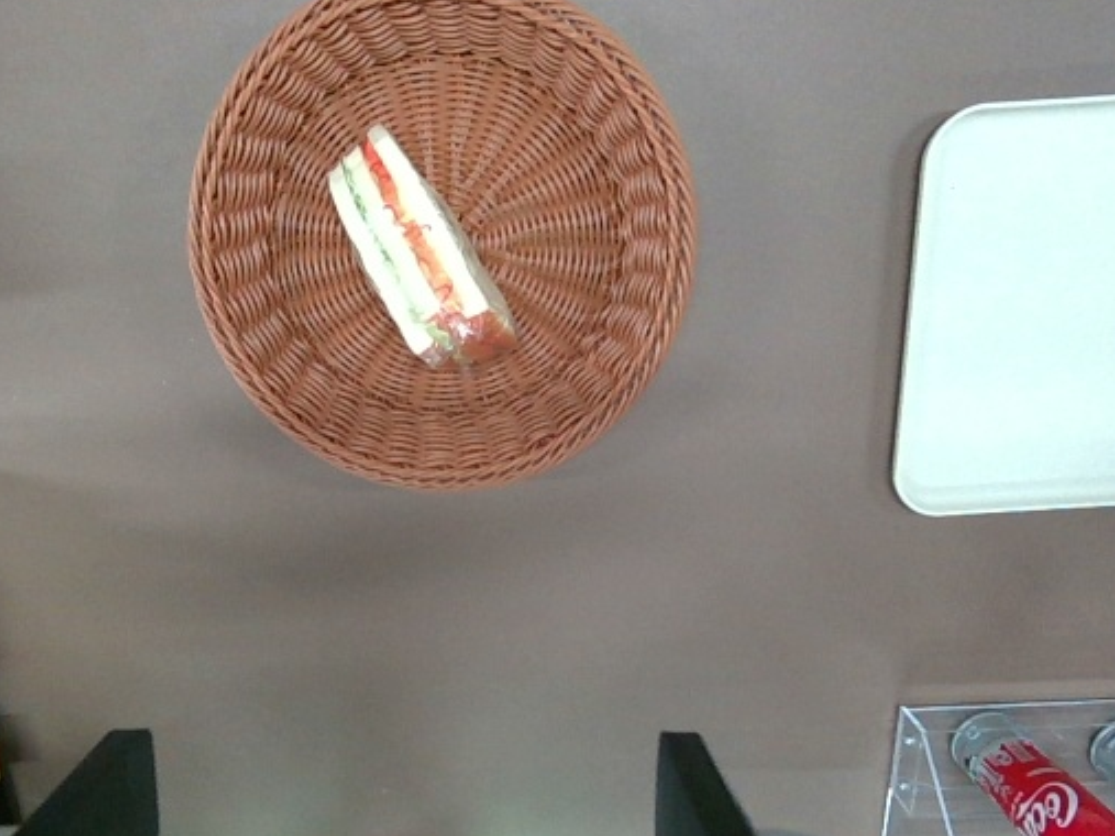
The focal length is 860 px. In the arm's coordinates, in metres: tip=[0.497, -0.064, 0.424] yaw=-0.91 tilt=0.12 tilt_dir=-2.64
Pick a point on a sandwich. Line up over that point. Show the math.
Sandwich: at (423, 251)
Spot straight below the gripper: (465, 375)
Gap right in the picture ~ -0.018 m
Gap up in the picture ~ 0.081 m
Picture right, in the arm's axes = (cos(yaw), sin(yaw)) = (cos(-0.91), sin(-0.91)) = (0.614, -0.790)
Picture up, in the arm's axes = (-sin(yaw), cos(yaw)) = (0.790, 0.614)
Move = gap right * picture right + gap up * picture up = -0.018 * (0.614, -0.790) + 0.081 * (0.790, 0.614) = (0.053, 0.064) m
Goal = tip + move = (0.497, -0.064) + (0.053, 0.064) = (0.550, 0.000) m
Distance to move = sqrt(0.053**2 + 0.064**2) = 0.083 m
Already lined up (within 0.02 m)? 0.083 >= 0.02, so no
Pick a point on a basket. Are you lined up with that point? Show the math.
Basket: at (273, 328)
Spot straight below the gripper: (465, 375)
Gap right in the picture ~ -0.120 m
Gap up in the picture ~ 0.033 m
Picture right, in the arm's axes = (cos(yaw), sin(yaw)) = (cos(-0.91), sin(-0.91)) = (0.614, -0.790)
Picture up, in the arm's axes = (-sin(yaw), cos(yaw)) = (0.790, 0.614)
Move = gap right * picture right + gap up * picture up = -0.120 * (0.614, -0.790) + 0.033 * (0.790, 0.614) = (-0.048, 0.115) m
Goal = tip + move = (0.497, -0.064) + (-0.048, 0.115) = (0.449, 0.051) m
Distance to move = sqrt((-0.048)**2 + 0.115**2) = 0.125 m
Lined up (within 0.02 m)? 0.125 >= 0.02, so no
